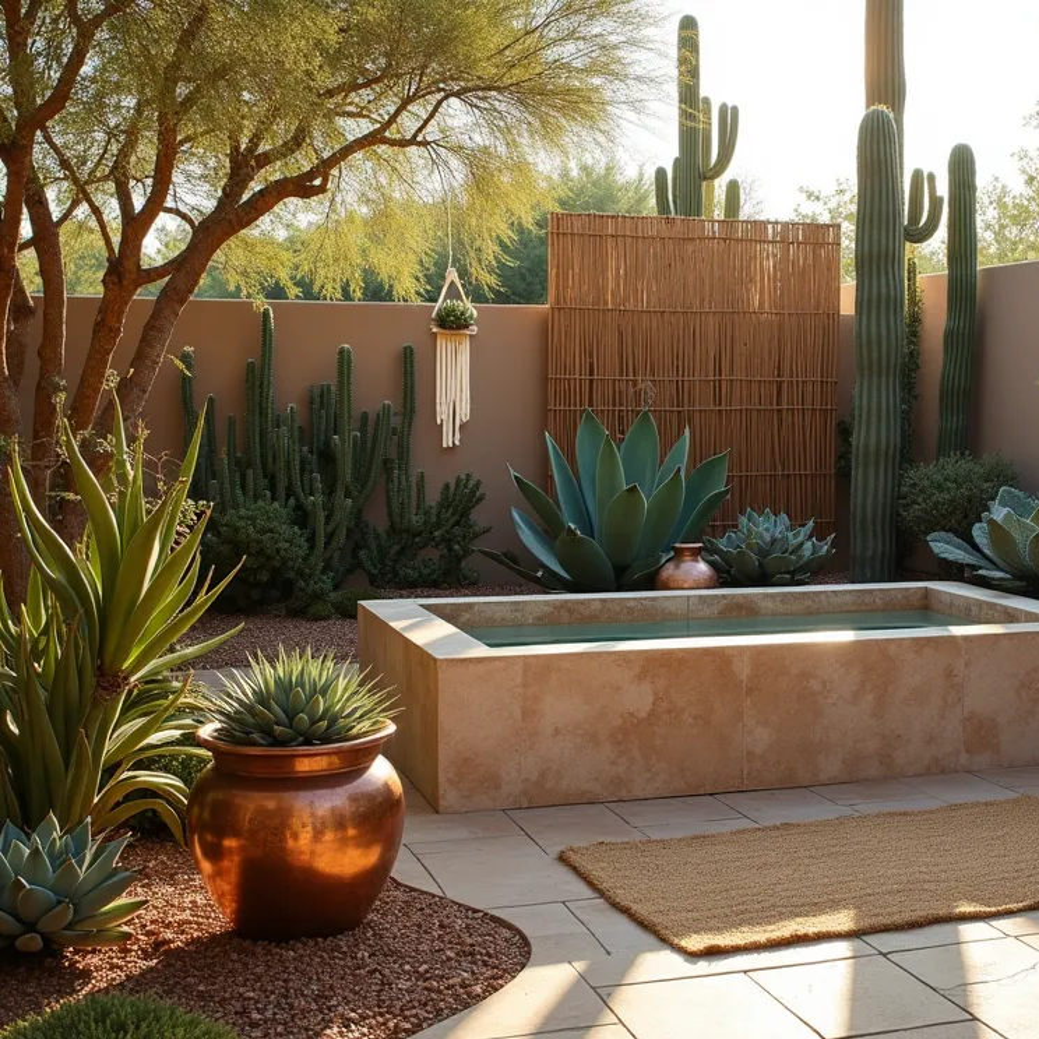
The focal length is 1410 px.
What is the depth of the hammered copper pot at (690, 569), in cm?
793.4
